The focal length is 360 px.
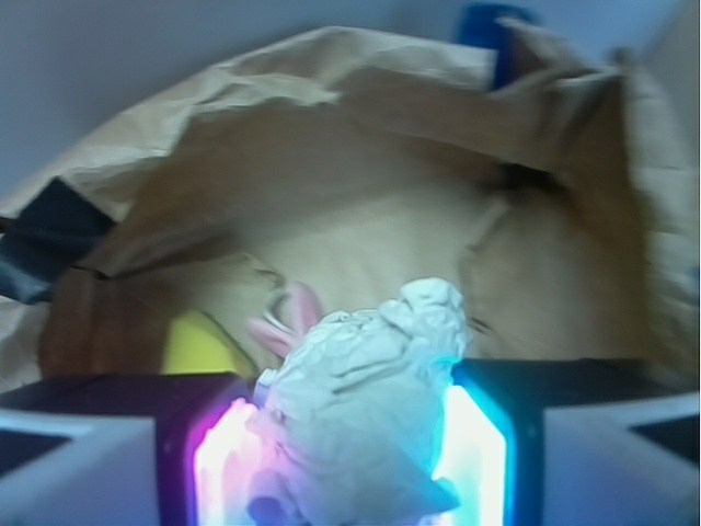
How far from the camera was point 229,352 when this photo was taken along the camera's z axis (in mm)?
165

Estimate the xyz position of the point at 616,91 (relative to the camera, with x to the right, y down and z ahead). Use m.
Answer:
(0.086, -0.054, 0.100)

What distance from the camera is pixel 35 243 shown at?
0.100 meters

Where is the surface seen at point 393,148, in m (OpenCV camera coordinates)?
(0.032, -0.064, 0.192)

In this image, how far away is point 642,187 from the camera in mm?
102

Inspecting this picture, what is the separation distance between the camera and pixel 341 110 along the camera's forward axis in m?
0.148

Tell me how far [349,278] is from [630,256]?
0.464 ft

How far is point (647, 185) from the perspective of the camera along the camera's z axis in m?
0.100

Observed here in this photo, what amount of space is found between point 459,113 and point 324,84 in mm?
57

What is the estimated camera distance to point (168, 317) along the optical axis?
195 millimetres

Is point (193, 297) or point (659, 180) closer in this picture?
point (659, 180)

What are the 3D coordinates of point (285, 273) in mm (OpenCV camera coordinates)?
(-27, 3, 202)

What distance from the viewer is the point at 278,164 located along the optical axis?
7.31 inches

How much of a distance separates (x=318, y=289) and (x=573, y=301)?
0.138 m

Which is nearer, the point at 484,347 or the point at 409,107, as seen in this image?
the point at 409,107

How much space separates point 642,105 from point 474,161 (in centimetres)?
11.0

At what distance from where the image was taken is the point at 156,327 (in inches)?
7.64

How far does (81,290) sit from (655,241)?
8.99 inches

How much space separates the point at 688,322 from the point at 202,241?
0.213 meters

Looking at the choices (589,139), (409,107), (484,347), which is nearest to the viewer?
(589,139)

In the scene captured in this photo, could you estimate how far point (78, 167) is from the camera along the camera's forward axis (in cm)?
10.6

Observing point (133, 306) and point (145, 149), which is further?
point (133, 306)

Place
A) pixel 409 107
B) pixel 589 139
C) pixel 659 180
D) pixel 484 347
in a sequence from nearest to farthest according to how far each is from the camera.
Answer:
pixel 659 180
pixel 589 139
pixel 409 107
pixel 484 347
